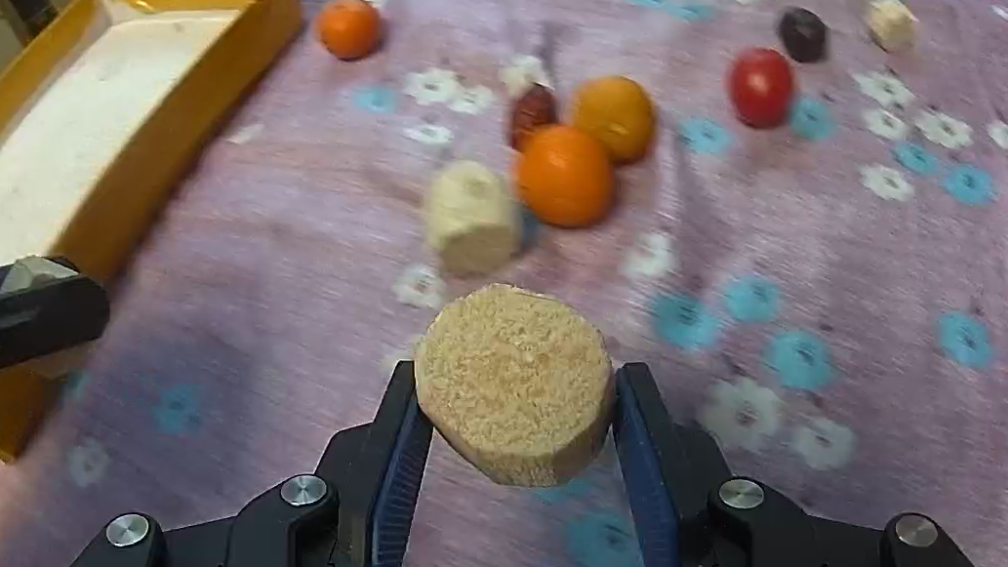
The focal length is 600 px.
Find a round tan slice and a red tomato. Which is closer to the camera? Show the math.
Round tan slice: at (513, 382), depth ≈ 10.2 cm
Red tomato: at (761, 85), depth ≈ 21.5 cm
Depths: 10.2 < 21.5
Answer: round tan slice
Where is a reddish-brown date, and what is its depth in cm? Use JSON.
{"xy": [533, 110], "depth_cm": 23.5}
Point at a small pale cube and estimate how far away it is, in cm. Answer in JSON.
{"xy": [891, 22], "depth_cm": 23.8}
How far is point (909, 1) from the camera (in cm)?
27.2
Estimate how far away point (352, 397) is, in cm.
18.6
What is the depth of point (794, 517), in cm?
6.9
